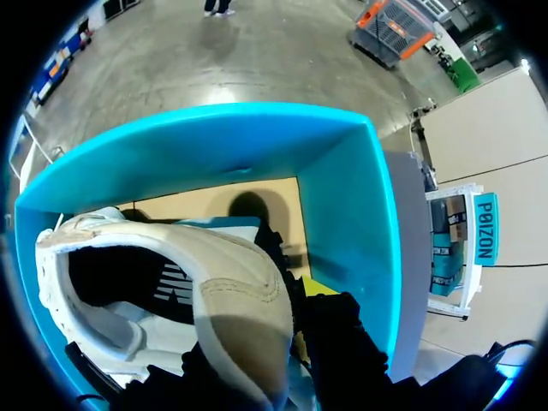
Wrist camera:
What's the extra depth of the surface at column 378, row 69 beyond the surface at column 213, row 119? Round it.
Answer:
156 centimeters
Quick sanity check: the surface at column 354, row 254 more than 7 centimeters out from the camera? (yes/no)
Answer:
yes
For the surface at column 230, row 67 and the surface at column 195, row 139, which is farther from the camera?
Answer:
the surface at column 230, row 67
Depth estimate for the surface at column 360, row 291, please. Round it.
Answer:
13 centimeters
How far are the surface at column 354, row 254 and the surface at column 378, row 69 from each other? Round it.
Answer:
273 centimeters
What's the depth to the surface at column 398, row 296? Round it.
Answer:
9 centimeters
